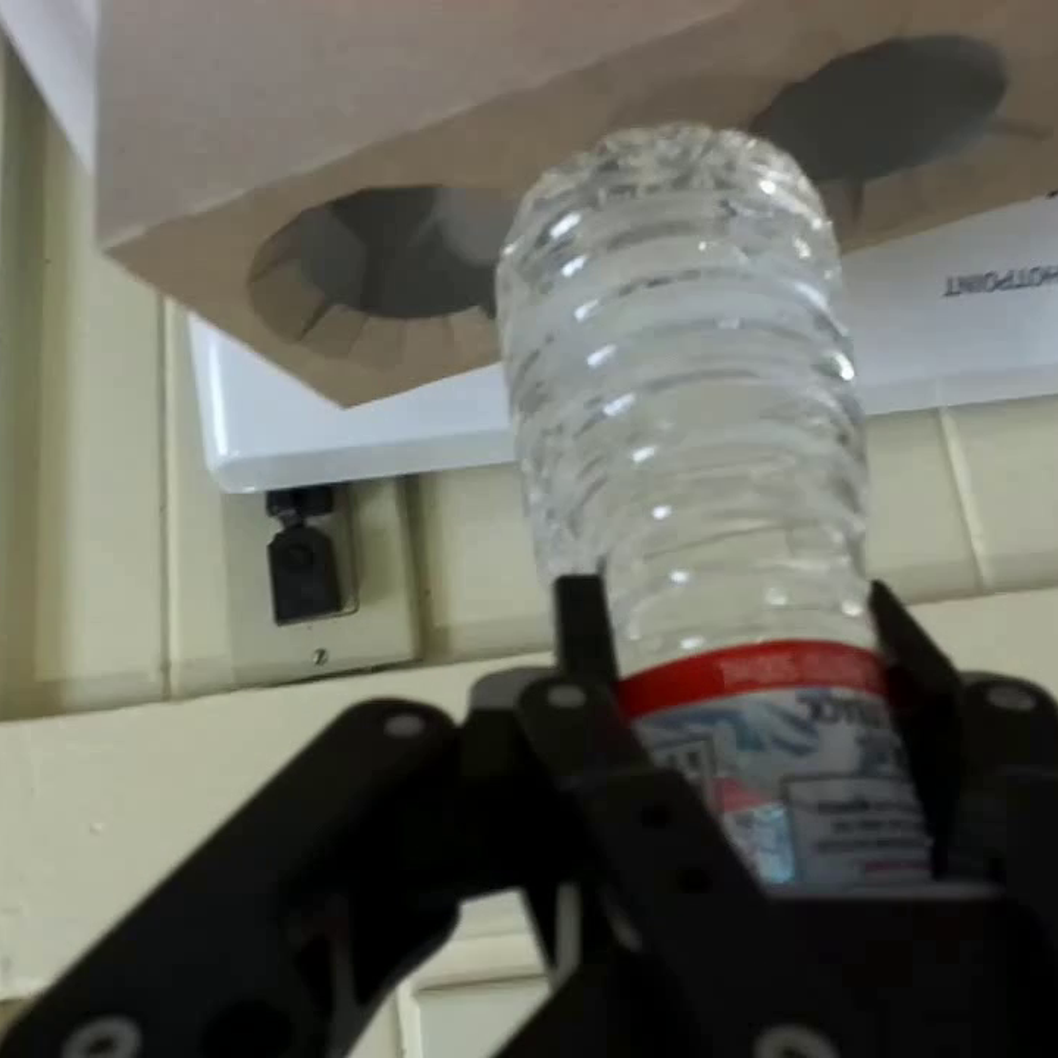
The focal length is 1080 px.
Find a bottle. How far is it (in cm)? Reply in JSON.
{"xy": [688, 397], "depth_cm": 15.5}
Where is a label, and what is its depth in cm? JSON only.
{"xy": [792, 764], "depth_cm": 12.7}
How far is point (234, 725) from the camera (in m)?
0.41
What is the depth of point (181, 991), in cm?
8.2
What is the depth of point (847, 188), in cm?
24.4
